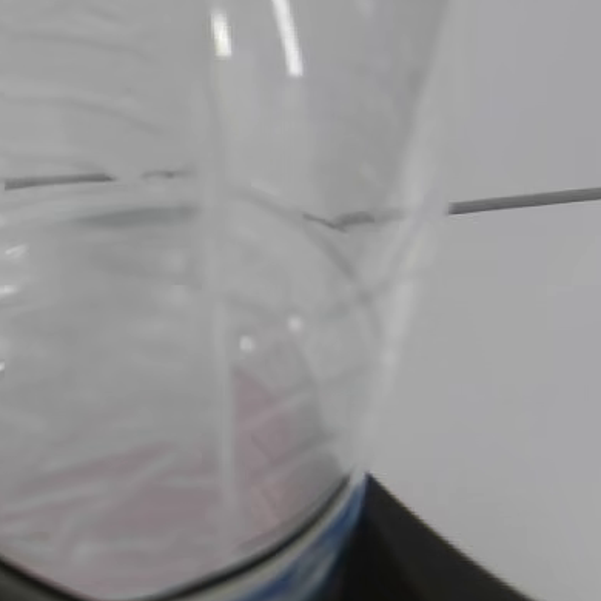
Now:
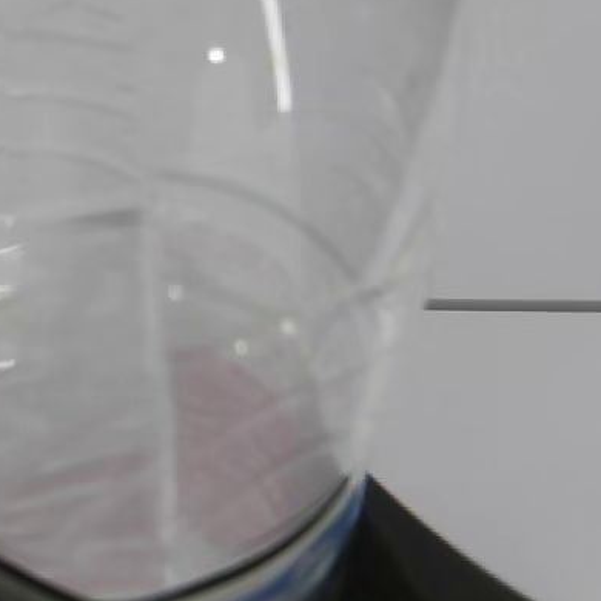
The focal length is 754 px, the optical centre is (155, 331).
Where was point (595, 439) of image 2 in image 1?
[585, 330]
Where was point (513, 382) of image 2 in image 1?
[497, 282]
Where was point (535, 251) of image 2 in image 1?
[510, 144]
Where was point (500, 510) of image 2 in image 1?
[492, 413]
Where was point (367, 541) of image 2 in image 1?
on the gripper
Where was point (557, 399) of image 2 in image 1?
[543, 294]
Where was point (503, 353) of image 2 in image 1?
[484, 253]
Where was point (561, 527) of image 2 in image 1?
[556, 423]
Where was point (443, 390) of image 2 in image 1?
[424, 298]
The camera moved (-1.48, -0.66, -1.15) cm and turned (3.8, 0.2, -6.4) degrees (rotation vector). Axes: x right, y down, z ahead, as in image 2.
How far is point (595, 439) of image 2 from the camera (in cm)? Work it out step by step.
In image 1: (585, 330)
Lens distortion: small
Corrected for the turn = (585, 330) rotated by (-3.8, -0.2, 6.4) degrees = (578, 428)
Shift in x = 578 - 595 = -17 px
Pixels from centre = 578 - 155 = 423 px
Depth = (focal length * move right - pixels from centre * move ahead) / shift = (754 * (-1.48) - 423 * (-1.15)) / (-17) = (-1115.92 - (-486.45)) / (-17) = -629.47 / (-17) = 37.0 cm
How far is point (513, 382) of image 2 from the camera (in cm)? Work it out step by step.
In image 1: (497, 282)
Lens distortion: small
Corrected for the turn = (497, 282) rotated by (-3.8, -0.2, 6.4) degrees = (494, 370)
Shift in x = 494 - 513 = -19 px
Pixels from centre = 494 - 155 = 339 px
Depth = (focal length * move right - pixels from centre * move ahead) / shift = (754 * (-1.48) - 339 * (-1.15)) / (-19) = (-1115.92 - (-389.85)) / (-19) = -726.07 / (-19) = 38.2 cm
